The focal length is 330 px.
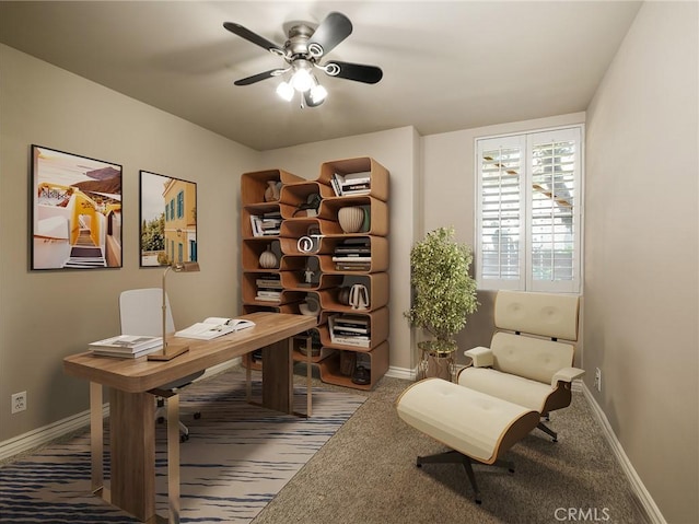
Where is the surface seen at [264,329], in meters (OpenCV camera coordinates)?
(-0.55, 0.44, 2.15)

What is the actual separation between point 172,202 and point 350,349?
2.16 m

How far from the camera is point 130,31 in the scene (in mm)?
1936

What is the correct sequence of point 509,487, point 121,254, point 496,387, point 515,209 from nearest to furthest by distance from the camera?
1. point 509,487
2. point 496,387
3. point 121,254
4. point 515,209

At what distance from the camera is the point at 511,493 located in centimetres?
173

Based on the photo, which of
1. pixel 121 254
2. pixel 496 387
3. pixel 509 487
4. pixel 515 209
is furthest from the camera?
pixel 515 209

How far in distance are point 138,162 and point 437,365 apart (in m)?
3.12

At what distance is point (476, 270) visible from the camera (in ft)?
11.2

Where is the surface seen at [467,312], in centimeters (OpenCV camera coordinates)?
(107, 46, 302)

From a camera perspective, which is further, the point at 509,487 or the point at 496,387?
the point at 496,387

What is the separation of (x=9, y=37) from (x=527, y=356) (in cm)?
392

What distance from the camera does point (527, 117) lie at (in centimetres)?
316

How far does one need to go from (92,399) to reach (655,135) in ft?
10.0

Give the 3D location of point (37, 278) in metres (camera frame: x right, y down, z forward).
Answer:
(-2.08, 0.11, 2.21)

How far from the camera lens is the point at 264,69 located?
7.85ft

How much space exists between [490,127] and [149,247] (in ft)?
11.3

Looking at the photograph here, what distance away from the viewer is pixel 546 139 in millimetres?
3152

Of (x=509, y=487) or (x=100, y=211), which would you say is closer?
(x=509, y=487)

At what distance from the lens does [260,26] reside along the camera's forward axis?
1919 mm

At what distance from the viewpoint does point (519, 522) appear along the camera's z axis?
1544 millimetres

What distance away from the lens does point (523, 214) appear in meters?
3.22

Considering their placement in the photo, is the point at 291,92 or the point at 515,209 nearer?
the point at 291,92

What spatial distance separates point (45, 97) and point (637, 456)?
417 centimetres
